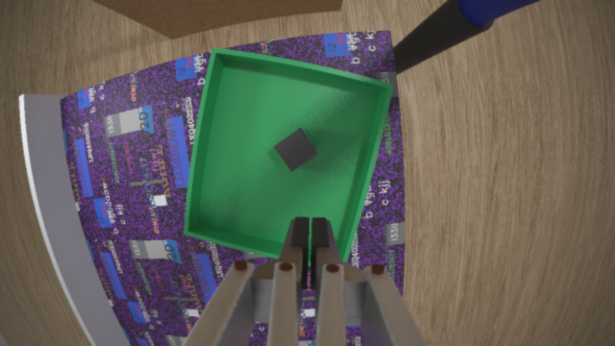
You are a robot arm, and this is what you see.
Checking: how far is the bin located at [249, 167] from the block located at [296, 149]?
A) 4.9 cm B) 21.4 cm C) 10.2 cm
C) 10.2 cm
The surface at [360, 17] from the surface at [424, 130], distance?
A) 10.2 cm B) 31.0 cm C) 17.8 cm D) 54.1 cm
D) 54.1 cm
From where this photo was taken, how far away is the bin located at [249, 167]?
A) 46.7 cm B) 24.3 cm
A) 46.7 cm
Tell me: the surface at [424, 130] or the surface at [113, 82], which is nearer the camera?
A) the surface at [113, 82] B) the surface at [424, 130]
A) the surface at [113, 82]
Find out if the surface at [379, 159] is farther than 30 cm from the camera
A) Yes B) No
A) Yes
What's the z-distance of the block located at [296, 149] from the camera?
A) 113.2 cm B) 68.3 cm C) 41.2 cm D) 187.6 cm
C) 41.2 cm
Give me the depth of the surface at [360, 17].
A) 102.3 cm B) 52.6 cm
A) 102.3 cm
